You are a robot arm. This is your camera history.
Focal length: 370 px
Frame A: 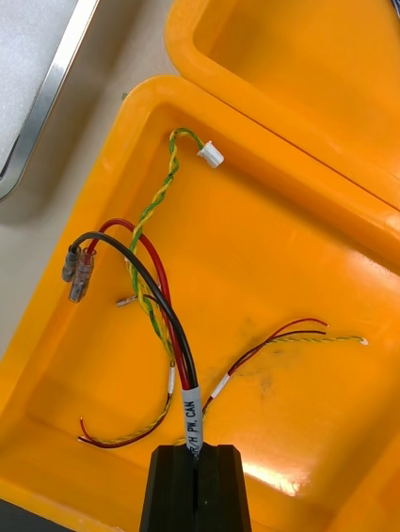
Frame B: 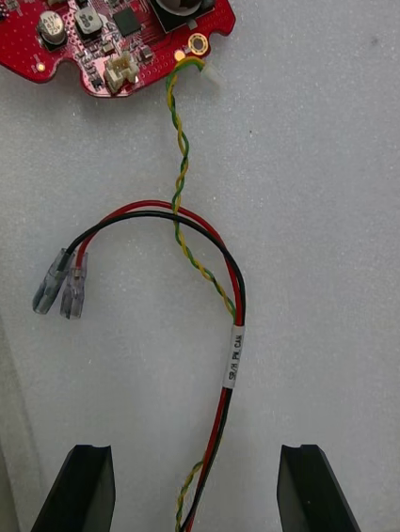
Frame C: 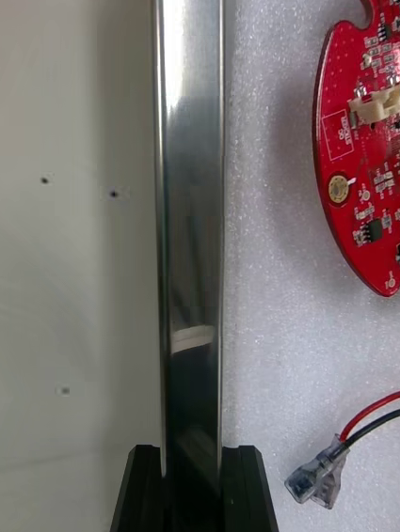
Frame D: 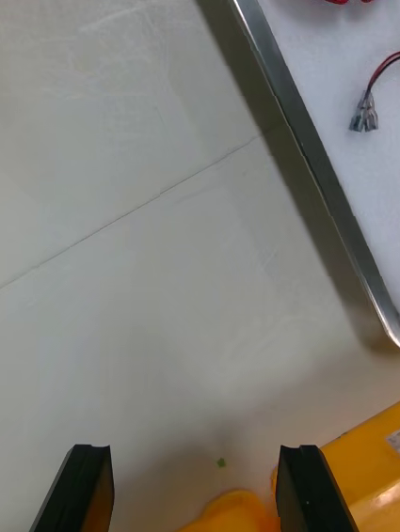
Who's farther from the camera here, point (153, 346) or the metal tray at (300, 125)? Point (153, 346)
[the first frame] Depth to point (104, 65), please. 10.4 in
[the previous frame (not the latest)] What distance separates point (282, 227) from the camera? 4.8 in
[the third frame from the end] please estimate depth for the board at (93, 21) 4.0 in
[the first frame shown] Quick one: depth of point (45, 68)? 10.1 in
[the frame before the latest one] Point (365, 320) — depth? 5.4 in
